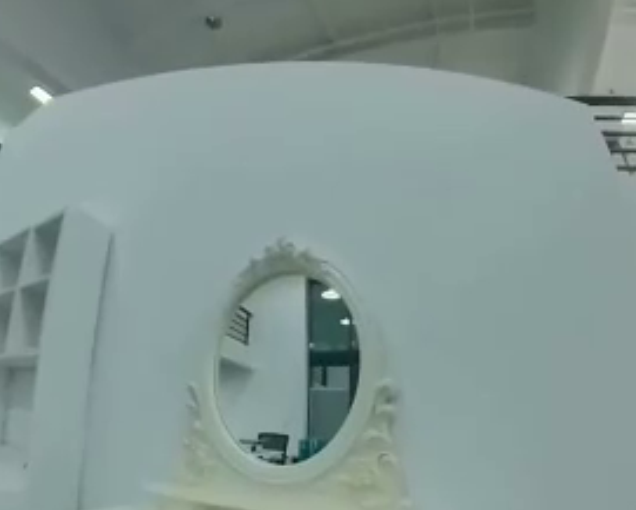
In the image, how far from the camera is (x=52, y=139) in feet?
6.854

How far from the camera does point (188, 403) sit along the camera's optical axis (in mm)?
923

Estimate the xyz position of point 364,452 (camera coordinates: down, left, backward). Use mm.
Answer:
(449, -131, -756)

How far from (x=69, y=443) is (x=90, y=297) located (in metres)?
0.585

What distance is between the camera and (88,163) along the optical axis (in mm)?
1745

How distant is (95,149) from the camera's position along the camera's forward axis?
5.844 ft

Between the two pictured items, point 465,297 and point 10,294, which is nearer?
point 465,297

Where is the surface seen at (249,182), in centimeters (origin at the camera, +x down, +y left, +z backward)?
(-26.6, 23.5, -128.7)

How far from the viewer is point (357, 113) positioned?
1.317 m

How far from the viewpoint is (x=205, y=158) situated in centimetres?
142.3

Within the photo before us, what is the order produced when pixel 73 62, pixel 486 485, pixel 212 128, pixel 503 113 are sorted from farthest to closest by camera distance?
pixel 73 62
pixel 212 128
pixel 503 113
pixel 486 485

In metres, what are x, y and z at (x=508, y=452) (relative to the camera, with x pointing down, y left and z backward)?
(0.407, -0.455, -0.708)

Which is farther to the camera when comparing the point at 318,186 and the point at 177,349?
the point at 318,186

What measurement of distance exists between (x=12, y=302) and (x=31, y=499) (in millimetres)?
873

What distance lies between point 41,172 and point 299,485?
2.432 m

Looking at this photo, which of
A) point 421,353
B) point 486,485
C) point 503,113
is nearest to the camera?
point 486,485

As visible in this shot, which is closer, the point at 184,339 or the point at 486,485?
the point at 486,485

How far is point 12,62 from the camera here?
3166 millimetres

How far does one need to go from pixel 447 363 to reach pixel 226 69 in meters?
1.632

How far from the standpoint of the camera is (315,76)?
1.486m

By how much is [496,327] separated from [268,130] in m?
1.039

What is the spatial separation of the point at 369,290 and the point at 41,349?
1.094 meters

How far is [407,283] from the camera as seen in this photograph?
0.964m
